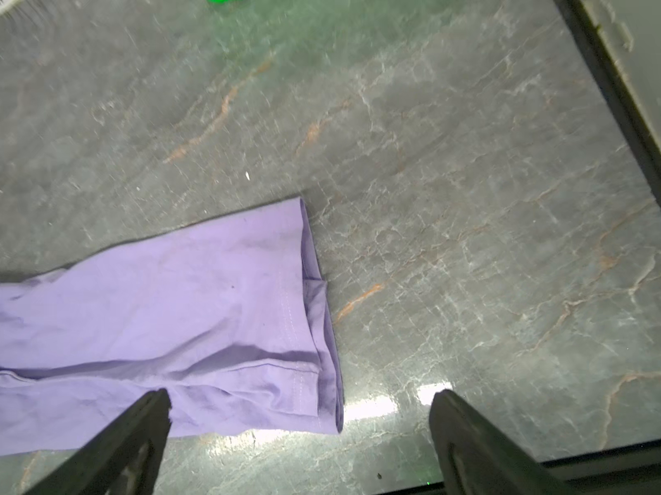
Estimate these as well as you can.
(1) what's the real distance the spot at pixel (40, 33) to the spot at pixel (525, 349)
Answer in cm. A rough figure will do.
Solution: 71 cm
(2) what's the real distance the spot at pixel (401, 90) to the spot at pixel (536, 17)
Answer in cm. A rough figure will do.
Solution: 14 cm
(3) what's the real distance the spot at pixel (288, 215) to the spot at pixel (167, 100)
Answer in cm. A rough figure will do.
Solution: 22 cm
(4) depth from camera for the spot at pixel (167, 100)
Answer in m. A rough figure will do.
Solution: 0.32 m
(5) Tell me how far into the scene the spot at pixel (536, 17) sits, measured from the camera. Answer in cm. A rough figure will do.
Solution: 29 cm
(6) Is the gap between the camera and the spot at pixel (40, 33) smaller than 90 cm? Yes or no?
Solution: yes
